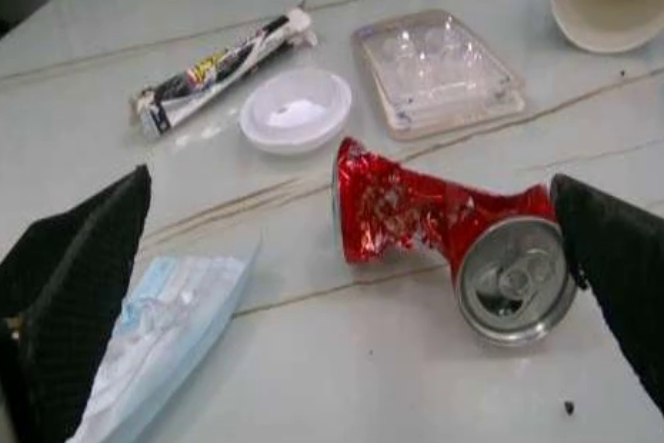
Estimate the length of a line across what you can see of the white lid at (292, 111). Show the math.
Actual size ~ 9.0 cm
Edge pixels: (242, 111), (349, 111)
Apparent size = 349 - 242 = 107 px
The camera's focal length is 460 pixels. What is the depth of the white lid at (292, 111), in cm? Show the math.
Depth = focal length * actual size / apparent size = 460 * 9.0 / 107 = 38.7 cm
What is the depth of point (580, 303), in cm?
23.2
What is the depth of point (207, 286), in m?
0.282
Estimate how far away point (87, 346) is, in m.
0.086
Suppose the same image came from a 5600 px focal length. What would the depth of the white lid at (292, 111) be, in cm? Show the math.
Depth = focal length * actual size / apparent size = 5600 * 9.0 / 107 = 471.0 cm
